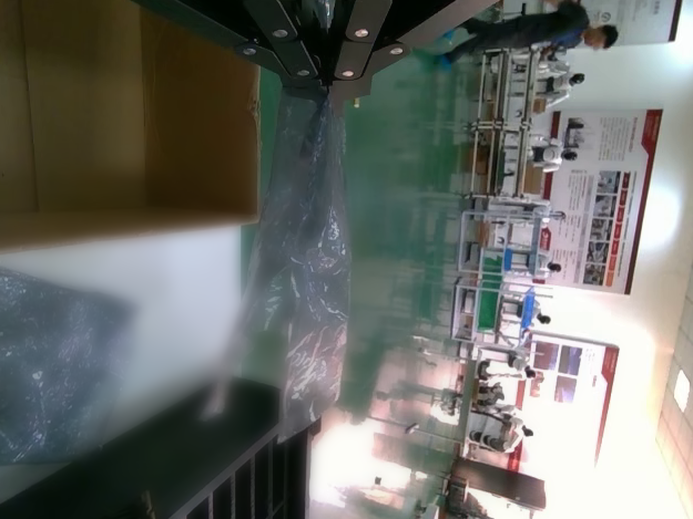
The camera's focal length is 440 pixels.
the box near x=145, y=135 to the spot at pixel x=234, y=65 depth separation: 6.4 centimeters
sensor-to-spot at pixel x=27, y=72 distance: 37.8 centimeters
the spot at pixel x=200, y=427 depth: 52.8 centimeters
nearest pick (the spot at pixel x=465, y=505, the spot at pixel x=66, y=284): the spot at pixel x=66, y=284
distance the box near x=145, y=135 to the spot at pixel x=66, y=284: 18.3 centimeters
